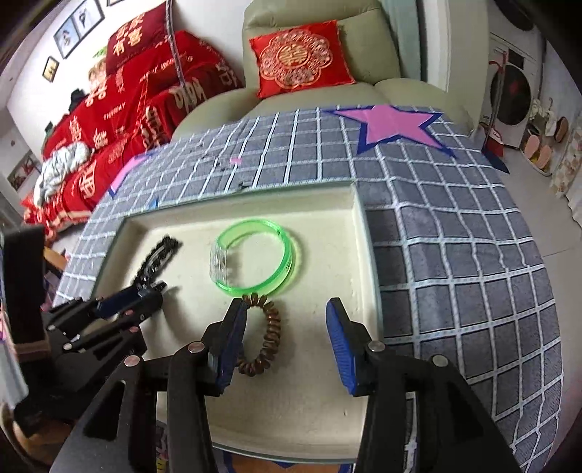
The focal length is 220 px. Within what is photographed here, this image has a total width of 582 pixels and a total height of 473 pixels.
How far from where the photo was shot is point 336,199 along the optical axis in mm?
207

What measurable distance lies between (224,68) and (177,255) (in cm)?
150.2

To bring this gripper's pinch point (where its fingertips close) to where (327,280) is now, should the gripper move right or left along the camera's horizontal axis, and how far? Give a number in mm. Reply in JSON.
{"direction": "right", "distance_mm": 34}

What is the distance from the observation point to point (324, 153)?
0.912ft

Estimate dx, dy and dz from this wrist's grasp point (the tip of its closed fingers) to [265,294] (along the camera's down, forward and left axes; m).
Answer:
(0.001, 0.051, 0.017)

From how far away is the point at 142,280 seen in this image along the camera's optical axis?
0.212 metres

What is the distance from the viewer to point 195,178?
315mm

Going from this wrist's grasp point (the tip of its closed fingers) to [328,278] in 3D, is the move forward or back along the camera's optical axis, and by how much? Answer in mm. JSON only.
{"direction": "forward", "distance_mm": 52}

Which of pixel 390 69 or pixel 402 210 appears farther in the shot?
pixel 390 69

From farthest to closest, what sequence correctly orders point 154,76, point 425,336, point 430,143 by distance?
point 154,76 > point 430,143 > point 425,336

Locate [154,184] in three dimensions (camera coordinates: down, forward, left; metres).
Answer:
(-0.116, 0.345, 0.237)

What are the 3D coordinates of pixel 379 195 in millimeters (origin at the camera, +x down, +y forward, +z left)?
(-56, 219, -101)

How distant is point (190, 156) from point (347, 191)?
1.009ft

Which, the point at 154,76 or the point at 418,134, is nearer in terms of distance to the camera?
the point at 418,134

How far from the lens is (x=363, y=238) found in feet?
0.548

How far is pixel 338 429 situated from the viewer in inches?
4.53

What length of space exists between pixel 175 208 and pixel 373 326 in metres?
0.232

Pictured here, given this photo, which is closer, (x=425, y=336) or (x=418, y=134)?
(x=425, y=336)

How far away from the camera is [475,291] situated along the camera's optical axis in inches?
5.56

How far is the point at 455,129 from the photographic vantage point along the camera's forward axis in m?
0.270

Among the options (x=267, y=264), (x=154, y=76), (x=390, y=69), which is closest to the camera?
(x=267, y=264)

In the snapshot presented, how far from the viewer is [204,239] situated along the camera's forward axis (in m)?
0.233

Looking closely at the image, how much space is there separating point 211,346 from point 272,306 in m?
0.102

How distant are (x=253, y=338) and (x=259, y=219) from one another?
0.357 ft

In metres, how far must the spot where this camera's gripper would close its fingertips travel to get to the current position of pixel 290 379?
0.060

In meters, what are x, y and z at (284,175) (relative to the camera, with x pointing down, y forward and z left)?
(-0.090, 0.267, 0.001)

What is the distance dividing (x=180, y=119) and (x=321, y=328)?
976mm
